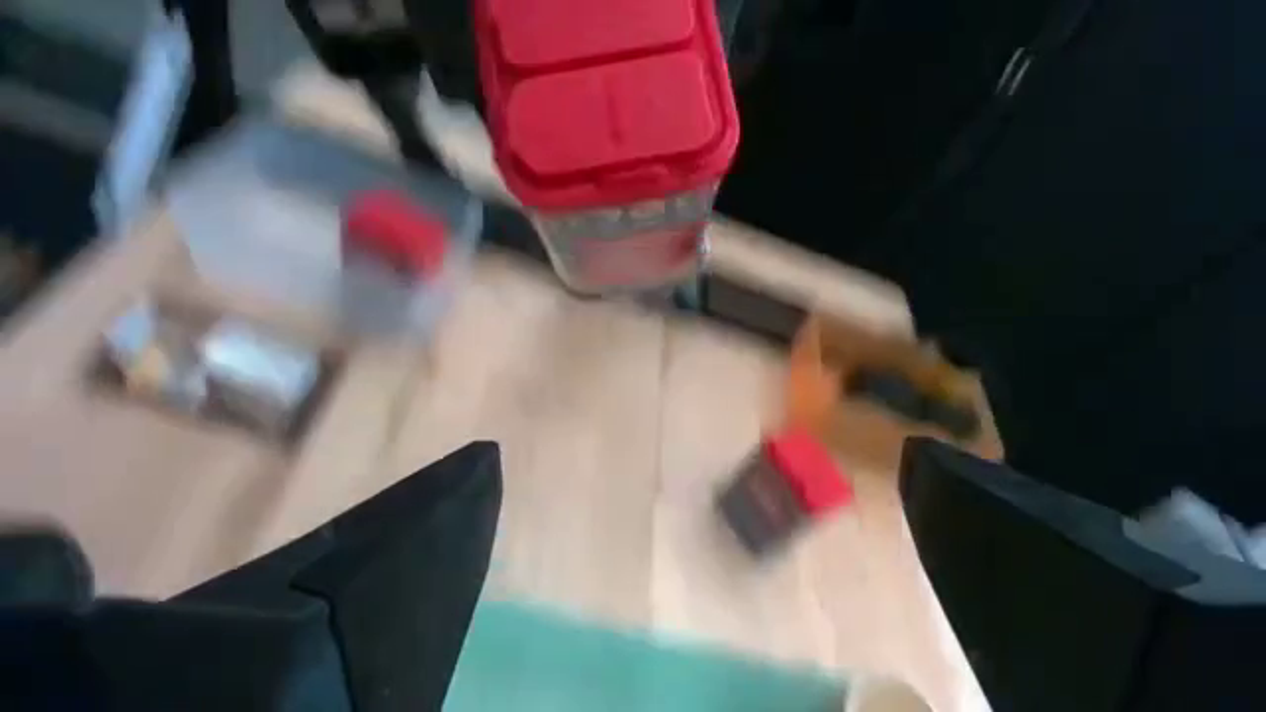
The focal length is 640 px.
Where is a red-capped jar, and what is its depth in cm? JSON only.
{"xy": [614, 115], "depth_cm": 11.5}
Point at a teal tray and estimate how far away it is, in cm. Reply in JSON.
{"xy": [546, 663], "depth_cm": 34.4}
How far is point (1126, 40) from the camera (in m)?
0.962
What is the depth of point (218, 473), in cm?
36.7
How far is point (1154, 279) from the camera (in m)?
1.179
